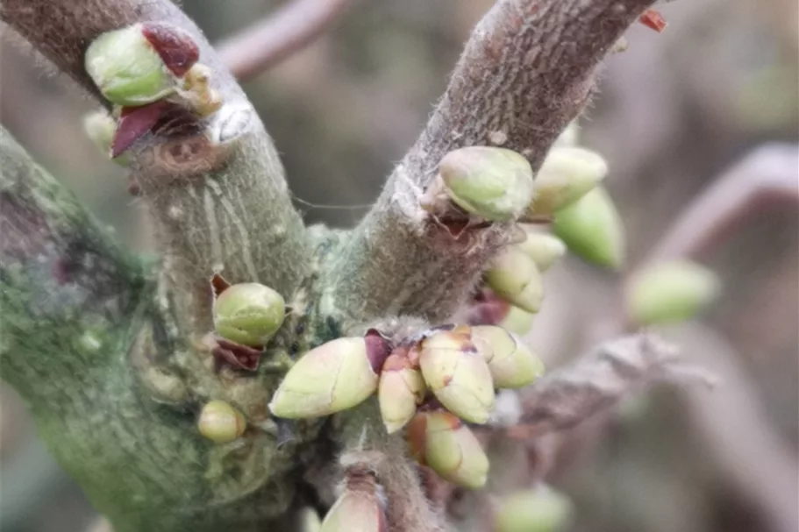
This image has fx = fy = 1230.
Q: I want to know how far the single small bud located at (331, 378) is from the camera. Report lengths in centimeters.
A: 6.6cm.
